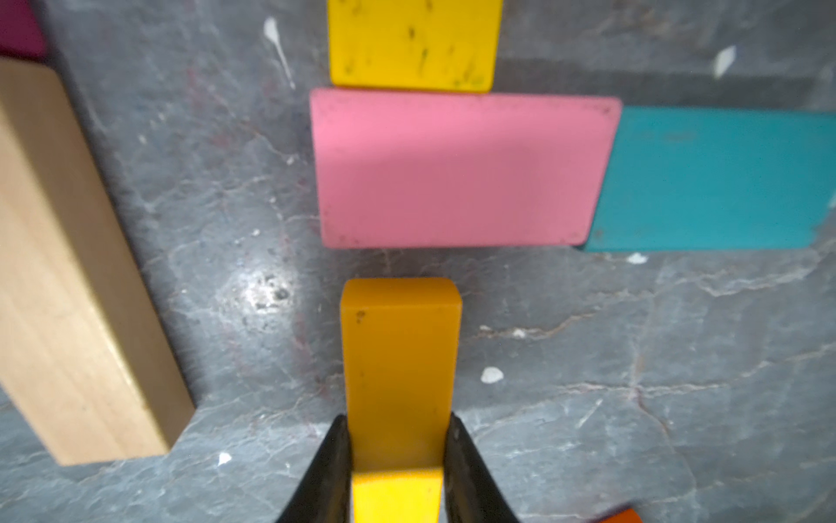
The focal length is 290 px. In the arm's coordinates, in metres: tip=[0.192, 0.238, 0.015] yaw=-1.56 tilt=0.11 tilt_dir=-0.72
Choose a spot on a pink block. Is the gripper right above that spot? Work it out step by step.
Pink block: pixel (439, 169)
Going straight down, the gripper lands at: (407, 429)
Error right in the image ≈ 0.005 m
Error up in the image ≈ 0.076 m
Image right, in the arm's axes = (cos(yaw), sin(yaw)) = (cos(-1.56), sin(-1.56)) = (0.011, -1.000)
Image up, in the arm's axes = (-sin(yaw), cos(yaw)) = (1.000, 0.011)
Move = error right × image right + error up × image up = 0.005 × (0.011, -1.000) + 0.076 × (1.000, 0.011) = (0.076, -0.004) m
Goal = tip + move = (0.192, 0.238) + (0.076, -0.004) = (0.268, 0.234) m
Distance to move = √(0.076² + (-0.004)²) = 0.076 m
Lined up (within 0.02 m)? 0.076 ≥ 0.02, so no
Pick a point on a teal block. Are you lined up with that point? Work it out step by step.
Teal block: pixel (718, 178)
Going straight down, the gripper lands at: (407, 429)
Error right in the image ≈ 0.069 m
Error up in the image ≈ 0.074 m
Image right, in the arm's axes = (cos(yaw), sin(yaw)) = (cos(-1.56), sin(-1.56)) = (0.011, -1.000)
Image up, in the arm's axes = (-sin(yaw), cos(yaw)) = (1.000, 0.011)
Move = error right × image right + error up × image up = 0.069 × (0.011, -1.000) + 0.074 × (1.000, 0.011) = (0.075, -0.068) m
Goal = tip + move = (0.192, 0.238) + (0.075, -0.068) = (0.267, 0.170) m
Distance to move = √(0.075² + (-0.068)²) = 0.101 m
Lined up (within 0.02 m)? 0.101 ≥ 0.02, so no
